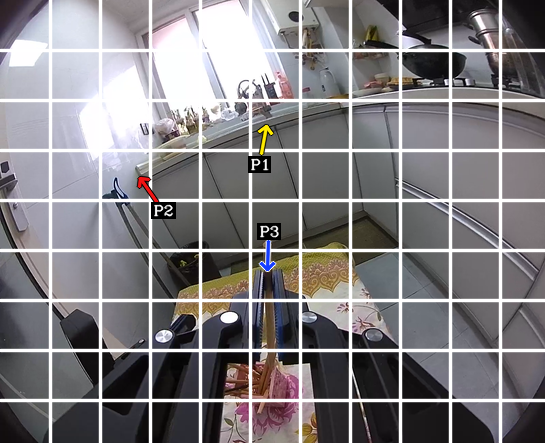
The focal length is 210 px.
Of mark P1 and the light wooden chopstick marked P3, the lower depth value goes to the light wooden chopstick marked P3.
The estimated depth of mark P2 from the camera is 102.2 centimetres.
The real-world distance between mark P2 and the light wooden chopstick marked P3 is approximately 120.2 centimetres.
